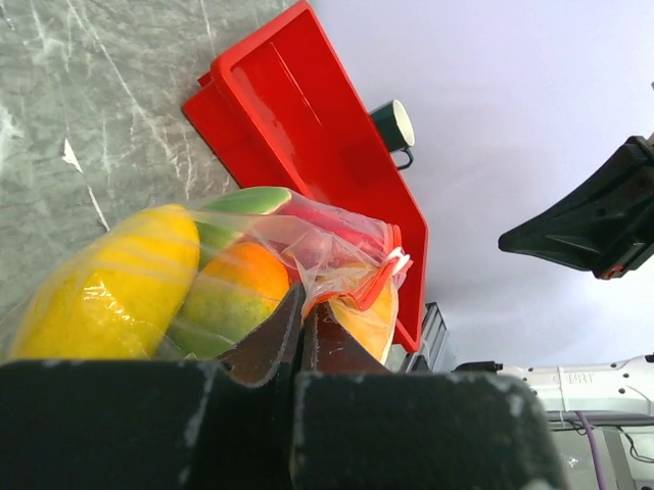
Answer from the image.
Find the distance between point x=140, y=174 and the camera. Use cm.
The range from the camera to point x=140, y=174 is 34.5 centimeters.

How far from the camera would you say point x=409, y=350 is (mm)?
Point x=409, y=350 has a depth from the camera of 540 millimeters.

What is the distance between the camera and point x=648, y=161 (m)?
Seen from the camera, point x=648, y=161 lies at a depth of 0.294 meters.

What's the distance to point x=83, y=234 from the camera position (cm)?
Relative to the camera, point x=83, y=234 sits at a depth of 28.9 centimeters.

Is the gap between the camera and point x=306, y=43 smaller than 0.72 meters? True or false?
True

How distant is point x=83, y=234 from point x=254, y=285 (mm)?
In the real scene, point x=254, y=285 and point x=83, y=234 are separated by 178 millimeters, point to point.

